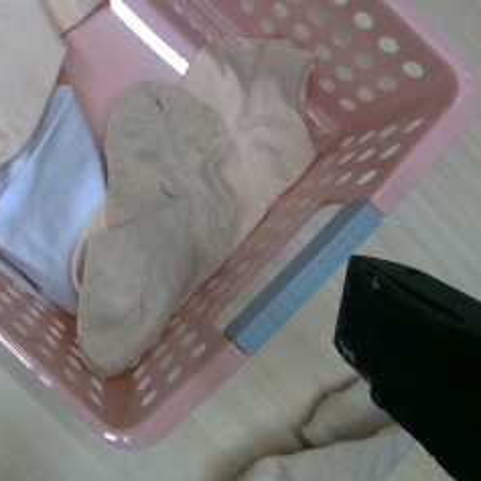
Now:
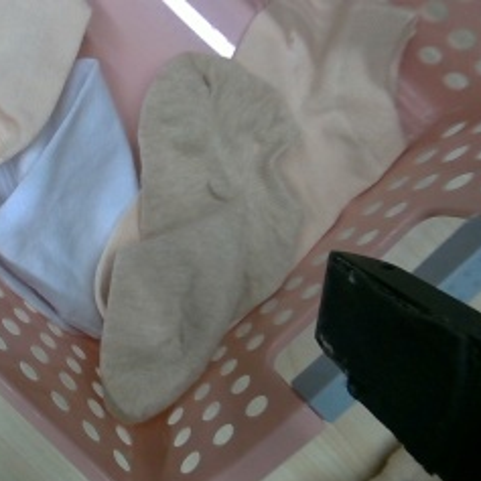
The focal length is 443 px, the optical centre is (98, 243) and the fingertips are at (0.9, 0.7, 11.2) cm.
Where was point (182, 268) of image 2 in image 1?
[141, 250]
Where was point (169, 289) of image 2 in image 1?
[131, 268]
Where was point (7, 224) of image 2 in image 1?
[0, 216]
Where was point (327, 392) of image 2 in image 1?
[247, 331]
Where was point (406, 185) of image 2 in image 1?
[314, 183]
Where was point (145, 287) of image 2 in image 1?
[112, 267]
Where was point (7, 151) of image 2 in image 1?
out of view
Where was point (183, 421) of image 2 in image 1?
[145, 372]
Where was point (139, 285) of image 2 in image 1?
[107, 265]
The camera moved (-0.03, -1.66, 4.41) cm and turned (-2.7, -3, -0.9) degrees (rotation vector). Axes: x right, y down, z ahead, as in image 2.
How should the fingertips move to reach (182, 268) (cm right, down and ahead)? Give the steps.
In image 1: (141, 250)
Lens distortion: small
Without the rotation = (141, 250) rotated by (2.7, 3, 0.9) degrees = (165, 230)
Disparity in y = 230 - 268 = -38 px
Pixels from centre = 230 - 243 = -13 px
Depth = (focal length * move down - pixels from centre * move ahead) / disparity = (443 * (-1.66) - (-13) * 4.41) / (-38) = (-735.38 - (-57.33)) / (-38) = -678.05 / (-38) = 17.8 cm
Right of the camera = (x - centre x) * depth / focal length = (182 - 98) * 17.8 / 443 = 3.4 cm
Down from the camera = (y - centre y) * depth / focal length = (268 - 243) * 17.8 / 443 = 1.0 cm
Offset = (right, down, depth) - fingertips = (3.4, 1.0, 17.8) - (0.9, 0.7, 11.2) = (2.5, 0.3, 6.6) cm
Between the fingers? no
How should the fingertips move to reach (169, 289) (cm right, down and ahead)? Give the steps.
In image 1: (131, 268)
Lens distortion: small
Without the rotation = (131, 268) rotated by (2.7, 3, 0.9) degrees = (154, 248)
Disparity in y = 248 - 289 = -41 px
Pixels from centre = 248 - 243 = 5 px
Depth = (focal length * move down - pixels from centre * move ahead) / disparity = (443 * (-1.66) - 5 * 4.41) / (-41) = (-735.38 - 22.05) / (-41) = -757.43 / (-41) = 18.5 cm
Right of the camera = (x - centre x) * depth / focal length = (169 - 98) * 18.5 / 443 = 3.0 cm
Down from the camera = (y - centre y) * depth / focal length = (289 - 243) * 18.5 / 443 = 1.9 cm
Offset = (right, down, depth) - fingertips = (3.0, 1.9, 18.5) - (0.9, 0.7, 11.2) = (2.1, 1.2, 7.3) cm
Between the fingers? no
